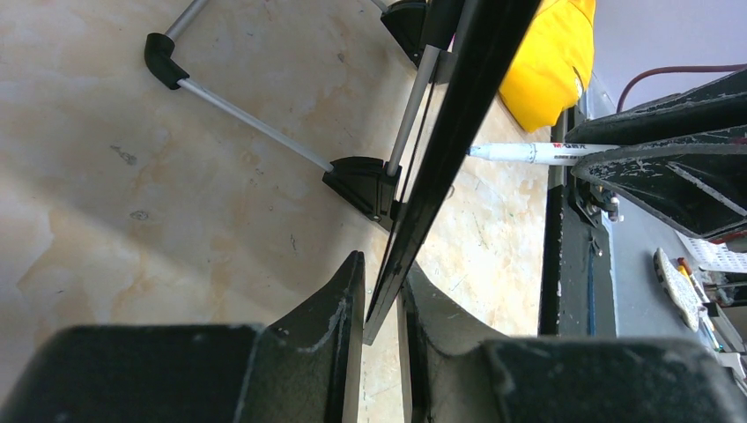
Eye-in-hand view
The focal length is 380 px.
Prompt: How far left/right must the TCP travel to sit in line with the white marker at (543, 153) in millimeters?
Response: 73 millimeters to the right

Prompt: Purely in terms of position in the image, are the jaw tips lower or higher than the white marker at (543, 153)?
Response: lower

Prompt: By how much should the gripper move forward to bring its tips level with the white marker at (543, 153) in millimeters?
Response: 48 millimeters

